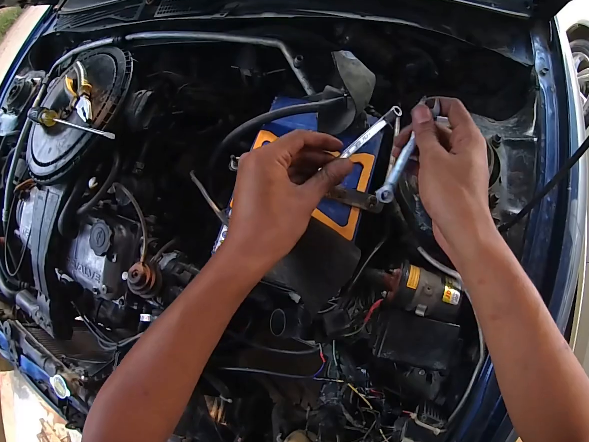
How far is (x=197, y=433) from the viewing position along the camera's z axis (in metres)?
0.395

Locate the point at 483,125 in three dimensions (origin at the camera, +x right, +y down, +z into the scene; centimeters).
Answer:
(27.4, -14.7, 37.8)

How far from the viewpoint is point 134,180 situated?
0.474 m

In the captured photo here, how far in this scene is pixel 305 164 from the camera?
1.004 ft

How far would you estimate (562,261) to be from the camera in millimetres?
278

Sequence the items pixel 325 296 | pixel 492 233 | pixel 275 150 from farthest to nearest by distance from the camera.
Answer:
pixel 325 296
pixel 275 150
pixel 492 233

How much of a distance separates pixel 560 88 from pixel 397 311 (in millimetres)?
444

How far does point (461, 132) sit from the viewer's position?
24.0cm

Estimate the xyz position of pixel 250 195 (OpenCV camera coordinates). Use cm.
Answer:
(-3.7, -2.1, 25.7)

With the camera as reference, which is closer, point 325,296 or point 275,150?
point 275,150

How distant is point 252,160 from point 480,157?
19.8 cm

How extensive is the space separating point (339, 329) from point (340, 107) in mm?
280

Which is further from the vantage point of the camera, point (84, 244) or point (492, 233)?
point (84, 244)

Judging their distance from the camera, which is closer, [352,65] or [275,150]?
[275,150]

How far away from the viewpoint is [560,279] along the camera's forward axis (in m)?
0.276

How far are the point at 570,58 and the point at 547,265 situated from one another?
0.414 meters

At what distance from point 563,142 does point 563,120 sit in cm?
4.0

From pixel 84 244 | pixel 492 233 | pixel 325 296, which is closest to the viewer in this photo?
pixel 492 233

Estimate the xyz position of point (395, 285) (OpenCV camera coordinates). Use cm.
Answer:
(12.6, 8.1, 36.4)

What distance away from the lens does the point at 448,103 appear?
254mm

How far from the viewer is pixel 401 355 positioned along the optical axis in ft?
1.156

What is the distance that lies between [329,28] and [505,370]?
0.510m

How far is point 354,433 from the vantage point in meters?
0.496
